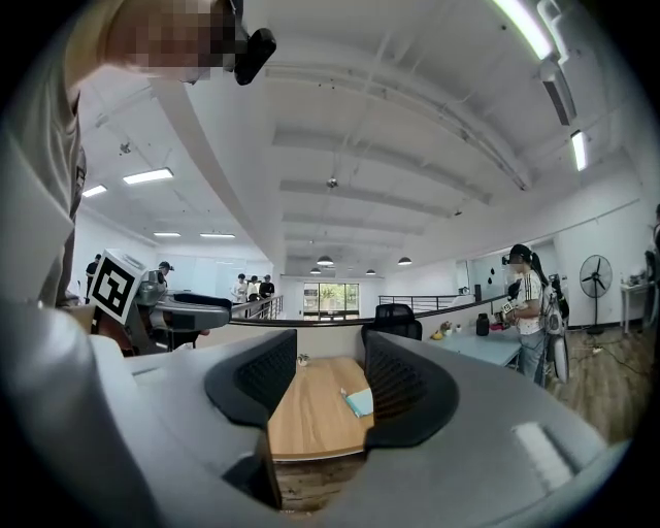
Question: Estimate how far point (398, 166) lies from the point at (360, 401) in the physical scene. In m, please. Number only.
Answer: 3.34

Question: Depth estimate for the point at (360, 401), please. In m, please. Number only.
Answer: 0.54

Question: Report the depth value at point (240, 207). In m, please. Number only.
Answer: 1.65

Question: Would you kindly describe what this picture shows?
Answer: A fisheye view from a gripper with two black jaws shows a wooden table in a large white room, with several people in the background and a standing fan on the right.

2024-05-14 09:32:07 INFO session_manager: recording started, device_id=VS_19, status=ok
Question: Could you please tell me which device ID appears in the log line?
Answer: The device ID is VS_19.

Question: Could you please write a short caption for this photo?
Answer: A gripper's wide-angle view of a wooden table in a bright, busy indoor workspace.

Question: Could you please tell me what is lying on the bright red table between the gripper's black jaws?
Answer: The table between the jaws is actually light wood rather than red, and a light blue item is lying on it.

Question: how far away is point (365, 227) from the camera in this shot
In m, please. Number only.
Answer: 5.41

